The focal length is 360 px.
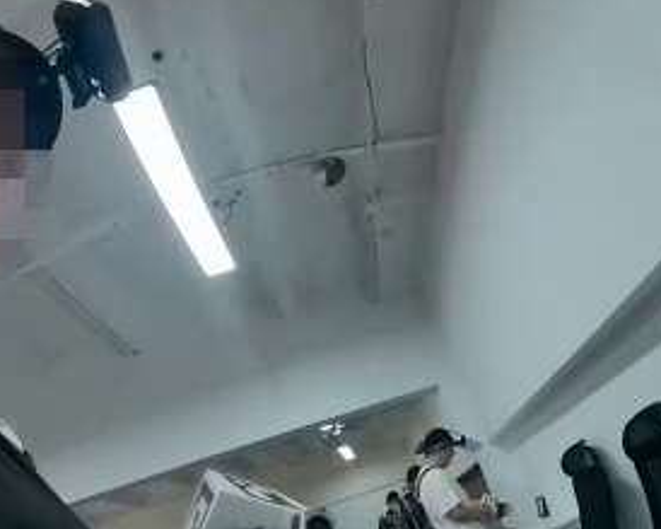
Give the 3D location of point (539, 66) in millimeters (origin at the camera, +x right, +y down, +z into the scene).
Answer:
(653, -753, 1171)

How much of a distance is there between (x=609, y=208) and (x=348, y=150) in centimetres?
146.8

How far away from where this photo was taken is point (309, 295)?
3323 millimetres

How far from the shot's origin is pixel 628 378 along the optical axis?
1000mm

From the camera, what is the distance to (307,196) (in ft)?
8.387

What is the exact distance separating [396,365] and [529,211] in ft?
6.214

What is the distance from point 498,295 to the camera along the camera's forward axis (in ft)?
5.833

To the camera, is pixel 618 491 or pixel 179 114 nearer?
pixel 618 491

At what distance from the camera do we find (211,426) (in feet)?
9.555

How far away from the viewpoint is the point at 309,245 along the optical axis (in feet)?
9.519

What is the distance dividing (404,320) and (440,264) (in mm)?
746

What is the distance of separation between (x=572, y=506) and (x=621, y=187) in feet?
5.784

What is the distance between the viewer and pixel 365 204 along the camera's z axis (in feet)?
8.029

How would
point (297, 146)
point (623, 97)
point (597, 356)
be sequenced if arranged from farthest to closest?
1. point (297, 146)
2. point (597, 356)
3. point (623, 97)

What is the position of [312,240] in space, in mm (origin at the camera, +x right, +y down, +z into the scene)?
(-131, -174, 2861)

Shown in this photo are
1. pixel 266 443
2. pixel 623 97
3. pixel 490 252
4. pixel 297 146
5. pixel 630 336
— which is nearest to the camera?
pixel 623 97

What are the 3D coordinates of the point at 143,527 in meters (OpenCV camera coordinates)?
(-2.678, 3.011, 3.983)

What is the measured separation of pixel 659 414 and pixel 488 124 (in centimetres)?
140.2

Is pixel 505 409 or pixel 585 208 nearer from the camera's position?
pixel 585 208

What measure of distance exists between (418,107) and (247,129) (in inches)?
35.18

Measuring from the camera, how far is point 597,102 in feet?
3.012

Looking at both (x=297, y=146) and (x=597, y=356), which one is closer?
(x=597, y=356)

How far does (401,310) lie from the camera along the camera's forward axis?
3.242m
